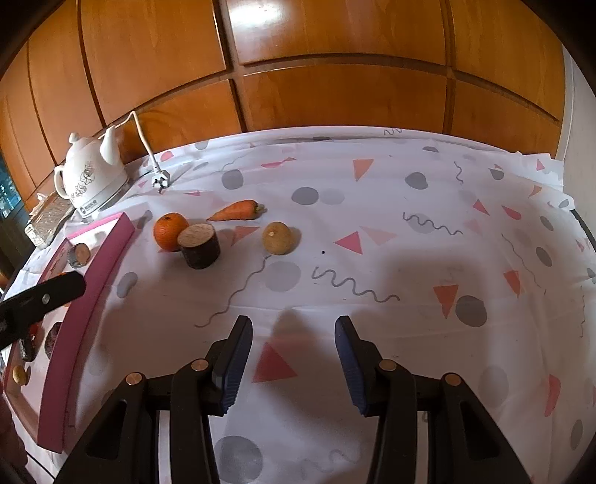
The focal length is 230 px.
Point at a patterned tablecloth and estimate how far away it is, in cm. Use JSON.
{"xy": [410, 261], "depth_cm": 17.4}
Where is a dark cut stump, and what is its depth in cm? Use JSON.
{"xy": [199, 246], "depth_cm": 18.2}
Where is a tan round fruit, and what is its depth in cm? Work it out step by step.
Pixel: (278, 233)
Opposite edges: (271, 253), (287, 226)
Apparent size = sqrt((287 - 271)^2 + (253 - 226)^2) = 31 px
True size ≈ 2.7 cm
Depth = focal length * true size / apparent size = 230 * 2.7 / 31 = 20.0 cm
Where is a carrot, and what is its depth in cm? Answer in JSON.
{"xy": [235, 210], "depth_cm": 23.0}
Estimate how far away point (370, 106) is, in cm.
31.7
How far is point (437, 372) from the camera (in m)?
0.110
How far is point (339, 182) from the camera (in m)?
0.259
